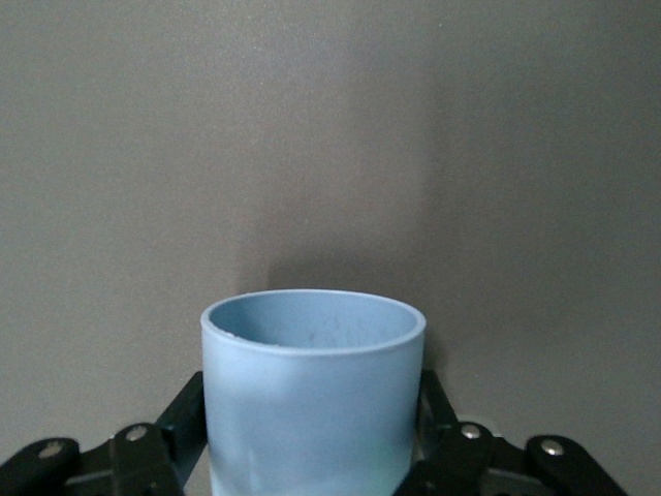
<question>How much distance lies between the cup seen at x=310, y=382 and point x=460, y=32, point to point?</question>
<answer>16.0 cm</answer>
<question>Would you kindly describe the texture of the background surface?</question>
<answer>Fine, slightly grainy texture</answer>
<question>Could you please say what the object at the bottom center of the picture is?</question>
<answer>A light blue cup</answer>
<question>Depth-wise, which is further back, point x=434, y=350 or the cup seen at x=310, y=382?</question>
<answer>point x=434, y=350</answer>
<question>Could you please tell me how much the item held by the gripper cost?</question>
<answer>I'm sorry, but the photo doesn't show what it cost.</answer>
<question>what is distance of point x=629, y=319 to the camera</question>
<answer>17.0 cm</answer>
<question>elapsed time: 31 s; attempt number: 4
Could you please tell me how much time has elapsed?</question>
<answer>The elapsed time is 31 seconds.</answer>
